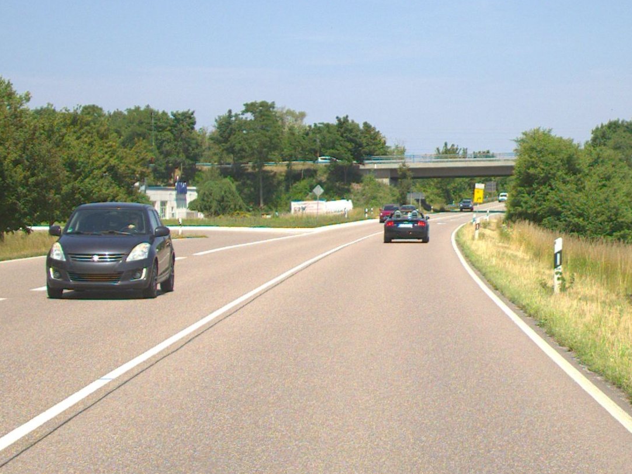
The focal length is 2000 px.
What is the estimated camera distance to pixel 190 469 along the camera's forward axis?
11.4 m

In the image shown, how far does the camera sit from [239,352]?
786 inches

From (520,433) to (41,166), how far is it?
57.3m

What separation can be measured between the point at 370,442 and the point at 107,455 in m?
1.70

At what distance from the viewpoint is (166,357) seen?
1921 cm

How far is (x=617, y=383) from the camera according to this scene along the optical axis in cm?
1680

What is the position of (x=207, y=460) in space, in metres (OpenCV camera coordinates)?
(-0.63, 1.29, 11.71)

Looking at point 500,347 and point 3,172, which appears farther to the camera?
point 3,172

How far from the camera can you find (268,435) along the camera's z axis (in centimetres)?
1297

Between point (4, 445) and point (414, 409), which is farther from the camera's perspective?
point (414, 409)

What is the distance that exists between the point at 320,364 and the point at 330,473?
24.5 feet

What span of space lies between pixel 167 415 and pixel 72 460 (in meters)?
2.57

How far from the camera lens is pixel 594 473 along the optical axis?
37.0ft

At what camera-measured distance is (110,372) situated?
17515 mm

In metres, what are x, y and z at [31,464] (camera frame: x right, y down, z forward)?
(-1.62, 1.29, 11.50)

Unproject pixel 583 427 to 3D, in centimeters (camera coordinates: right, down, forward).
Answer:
(181, 128, 1353)

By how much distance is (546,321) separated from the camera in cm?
2522

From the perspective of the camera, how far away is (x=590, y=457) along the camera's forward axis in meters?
11.9

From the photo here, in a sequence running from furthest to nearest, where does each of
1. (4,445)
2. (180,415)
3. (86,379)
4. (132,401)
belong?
(86,379) → (132,401) → (180,415) → (4,445)

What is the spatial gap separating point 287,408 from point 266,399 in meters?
0.74

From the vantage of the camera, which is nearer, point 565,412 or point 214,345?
point 565,412

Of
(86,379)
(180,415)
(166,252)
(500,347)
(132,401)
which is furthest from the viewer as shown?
(166,252)

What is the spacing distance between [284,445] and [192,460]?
92 centimetres
